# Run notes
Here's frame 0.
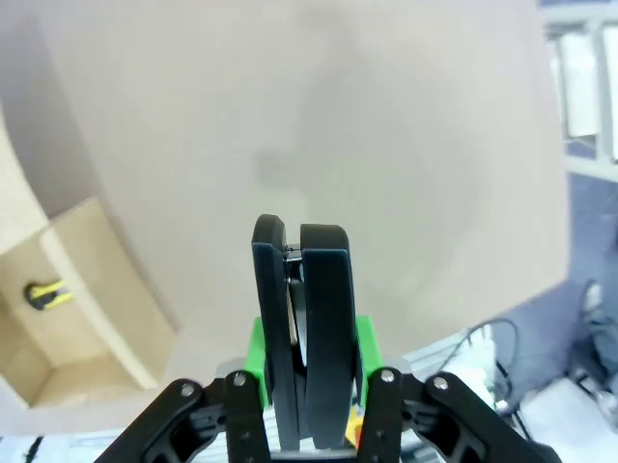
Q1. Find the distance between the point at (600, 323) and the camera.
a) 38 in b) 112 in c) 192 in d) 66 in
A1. d)

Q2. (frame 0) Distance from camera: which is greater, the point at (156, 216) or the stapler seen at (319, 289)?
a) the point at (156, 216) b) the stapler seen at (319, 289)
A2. a)

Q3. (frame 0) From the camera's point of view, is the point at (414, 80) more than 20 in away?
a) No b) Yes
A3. a)

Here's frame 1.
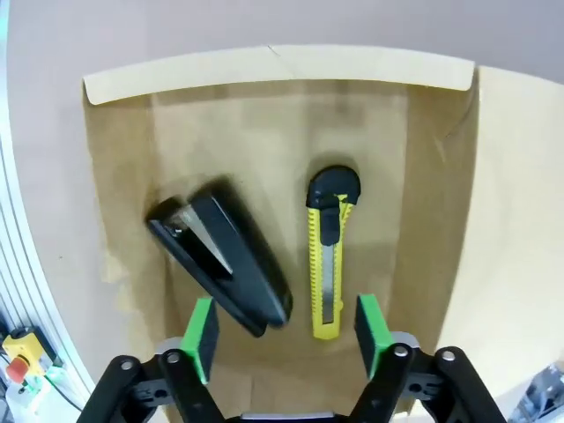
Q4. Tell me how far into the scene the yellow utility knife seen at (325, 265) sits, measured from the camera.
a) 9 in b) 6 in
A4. a)

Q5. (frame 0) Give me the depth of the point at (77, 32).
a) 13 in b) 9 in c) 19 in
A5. b)

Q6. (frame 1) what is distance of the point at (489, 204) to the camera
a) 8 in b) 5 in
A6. b)

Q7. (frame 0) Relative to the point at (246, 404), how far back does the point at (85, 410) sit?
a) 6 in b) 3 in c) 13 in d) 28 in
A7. c)

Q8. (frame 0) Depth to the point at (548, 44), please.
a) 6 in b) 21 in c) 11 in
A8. c)

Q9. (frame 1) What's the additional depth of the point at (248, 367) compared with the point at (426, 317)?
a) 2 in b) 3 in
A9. b)

